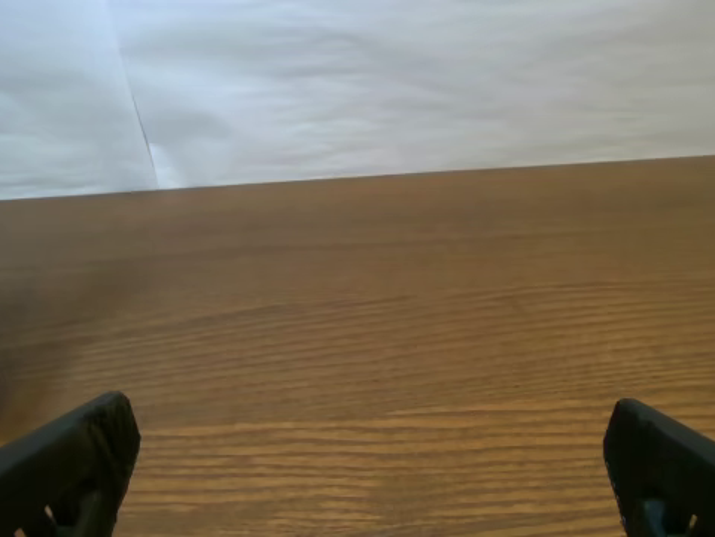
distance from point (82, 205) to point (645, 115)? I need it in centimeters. Roughly 71.4 centimeters
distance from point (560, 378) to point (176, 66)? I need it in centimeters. Roughly 51.0 centimeters
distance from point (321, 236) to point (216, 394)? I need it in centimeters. Roughly 22.0 centimeters
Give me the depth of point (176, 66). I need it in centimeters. Roughly 55.4 centimeters
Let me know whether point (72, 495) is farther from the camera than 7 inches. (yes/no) No
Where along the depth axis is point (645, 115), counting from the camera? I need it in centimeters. Roughly 60.9 centimeters
